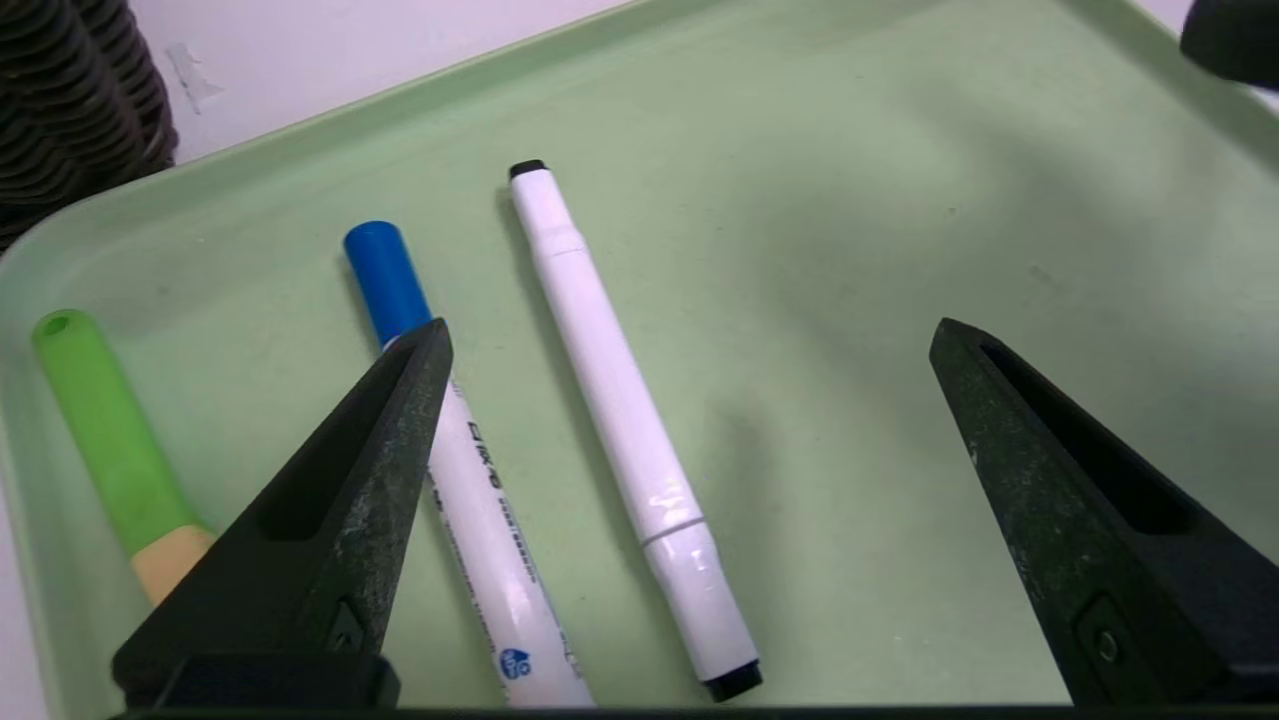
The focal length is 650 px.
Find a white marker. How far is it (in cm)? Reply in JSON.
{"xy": [625, 431], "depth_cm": 16.1}
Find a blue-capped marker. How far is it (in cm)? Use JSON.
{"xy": [470, 470], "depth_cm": 15.6}
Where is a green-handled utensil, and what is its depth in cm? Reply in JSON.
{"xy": [104, 435], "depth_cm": 15.8}
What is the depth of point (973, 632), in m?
0.16
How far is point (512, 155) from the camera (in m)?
0.21
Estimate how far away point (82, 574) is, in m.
0.16
